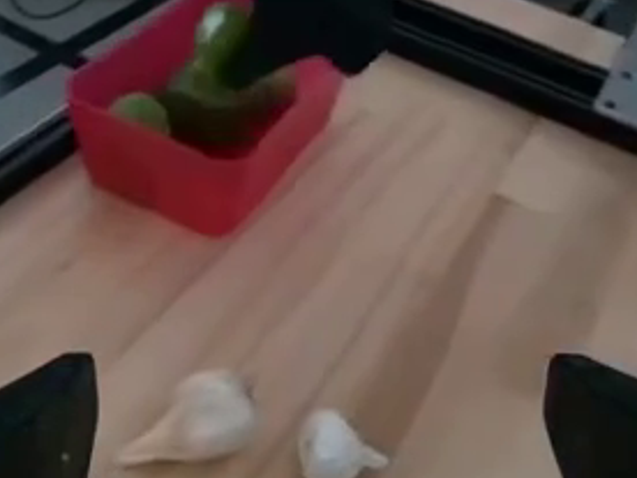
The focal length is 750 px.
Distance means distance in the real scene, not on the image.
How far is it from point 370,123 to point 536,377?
235mm

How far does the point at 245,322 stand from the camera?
0.41 metres

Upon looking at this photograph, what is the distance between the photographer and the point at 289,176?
510mm

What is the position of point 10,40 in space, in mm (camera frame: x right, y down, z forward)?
(-876, -564, 2078)

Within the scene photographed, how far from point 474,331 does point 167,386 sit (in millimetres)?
179

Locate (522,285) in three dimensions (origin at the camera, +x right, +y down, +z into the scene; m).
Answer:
(0.125, 0.029, 0.471)

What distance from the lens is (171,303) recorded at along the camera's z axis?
16.36 inches

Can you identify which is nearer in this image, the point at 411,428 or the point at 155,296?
the point at 411,428

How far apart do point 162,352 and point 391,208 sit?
0.19m

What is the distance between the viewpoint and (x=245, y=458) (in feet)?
1.17

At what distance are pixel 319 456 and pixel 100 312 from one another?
0.486 ft

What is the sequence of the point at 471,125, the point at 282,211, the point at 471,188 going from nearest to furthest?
the point at 282,211, the point at 471,188, the point at 471,125

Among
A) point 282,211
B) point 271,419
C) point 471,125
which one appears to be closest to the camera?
point 271,419

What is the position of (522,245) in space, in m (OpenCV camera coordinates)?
(0.132, 0.005, 0.498)

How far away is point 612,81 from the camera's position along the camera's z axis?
0.62 metres

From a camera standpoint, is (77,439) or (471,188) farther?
(471,188)

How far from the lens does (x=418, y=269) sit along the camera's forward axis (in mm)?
468

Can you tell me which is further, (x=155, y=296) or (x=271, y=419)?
(x=155, y=296)

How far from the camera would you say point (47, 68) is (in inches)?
78.99

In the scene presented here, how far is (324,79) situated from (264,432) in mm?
235

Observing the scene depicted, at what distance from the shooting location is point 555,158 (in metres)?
0.57

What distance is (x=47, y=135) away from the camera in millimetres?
476

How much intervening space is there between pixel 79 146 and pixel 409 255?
0.23m
